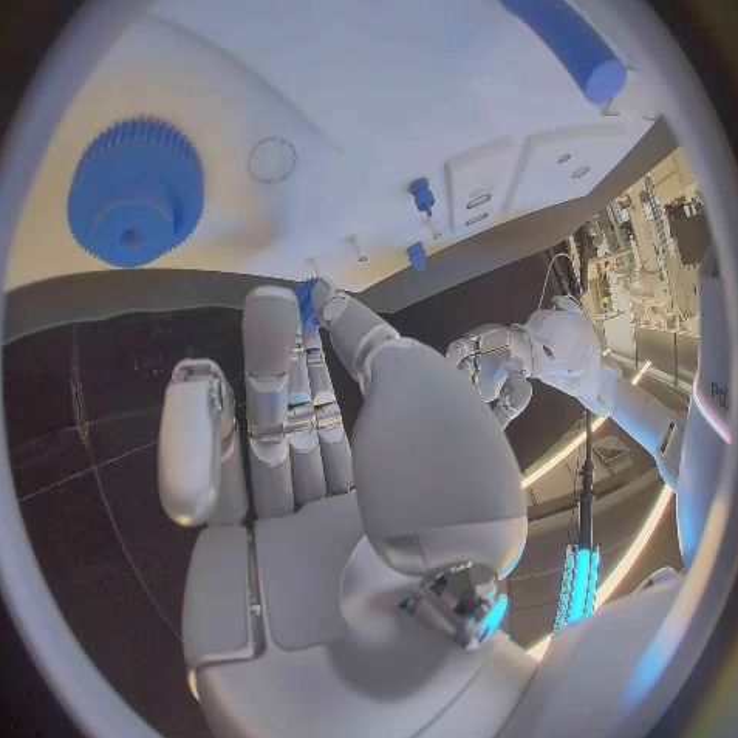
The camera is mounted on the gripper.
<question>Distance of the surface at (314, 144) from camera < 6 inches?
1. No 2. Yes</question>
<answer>2</answer>
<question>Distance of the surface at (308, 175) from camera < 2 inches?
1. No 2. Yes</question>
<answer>1</answer>
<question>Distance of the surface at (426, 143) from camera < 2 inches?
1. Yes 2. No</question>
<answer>2</answer>
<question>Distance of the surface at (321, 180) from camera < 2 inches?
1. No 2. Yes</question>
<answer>1</answer>
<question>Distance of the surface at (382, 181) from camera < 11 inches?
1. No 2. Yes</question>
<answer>2</answer>
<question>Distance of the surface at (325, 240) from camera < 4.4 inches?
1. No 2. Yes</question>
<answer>1</answer>
